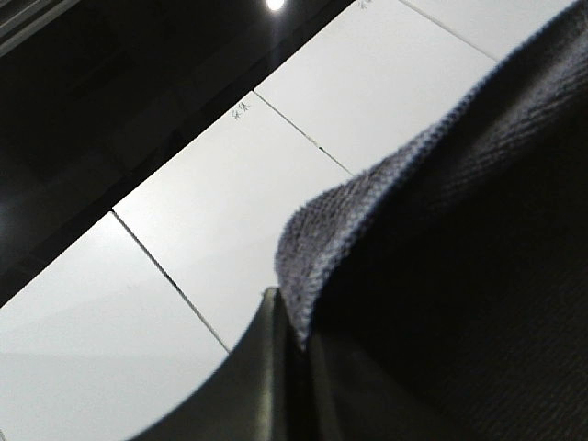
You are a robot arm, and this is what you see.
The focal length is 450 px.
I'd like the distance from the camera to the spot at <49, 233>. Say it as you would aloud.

Two hundred sixty-six centimetres.

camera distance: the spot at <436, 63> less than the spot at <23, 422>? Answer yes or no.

No.

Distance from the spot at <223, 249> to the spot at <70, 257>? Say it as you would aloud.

Thirty-one centimetres.

